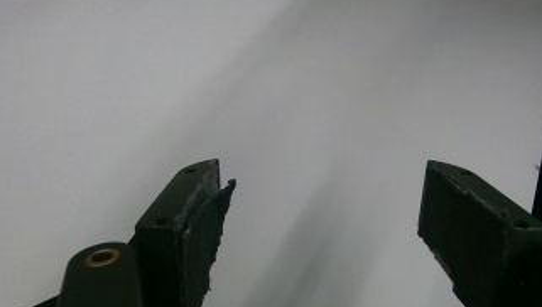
[request] For this photo, is pixel (159, 270) or pixel (397, 169) closer to the camera? Return JSON.
[reply] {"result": "pixel (159, 270)"}
[request] Let me check the distance from pixel (289, 272) to pixel (456, 27). In centimetres, please. Return JSON.
[reply] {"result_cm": 21.8}
[request] Pixel (335, 235) to pixel (397, 169), how far in centimetres? Return JSON.
[reply] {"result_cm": 5.4}
